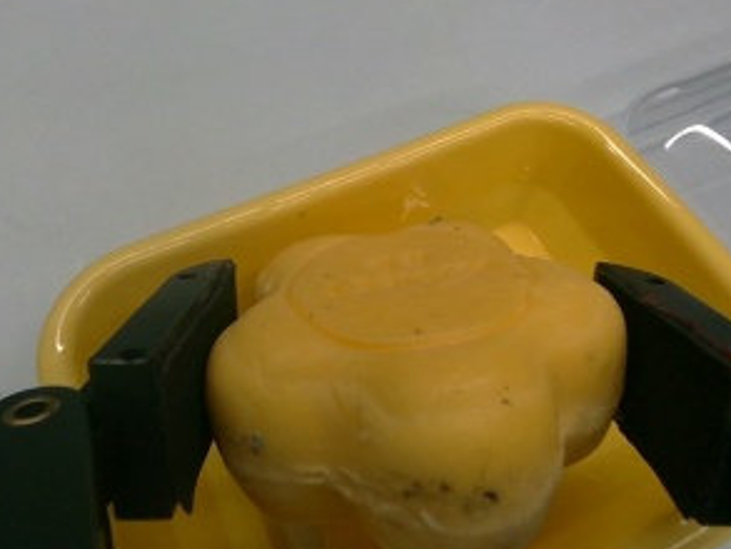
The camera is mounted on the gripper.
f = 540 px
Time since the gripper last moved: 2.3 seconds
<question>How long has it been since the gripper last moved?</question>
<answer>It has been 2.3 seconds since the gripper last moved.</answer>
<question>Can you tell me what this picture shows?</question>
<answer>Two dark gripper jaws are on either side of a yellow, flower-shaped piece that looks like soap, over a shallow yellow dish on a pale surface.</answer>
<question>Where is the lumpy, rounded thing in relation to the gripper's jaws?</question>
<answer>Between the two jaws.</answer>
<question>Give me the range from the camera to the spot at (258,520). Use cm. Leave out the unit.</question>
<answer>11.0</answer>
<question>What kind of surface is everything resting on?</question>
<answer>A plain, pale grey surface.</answer>
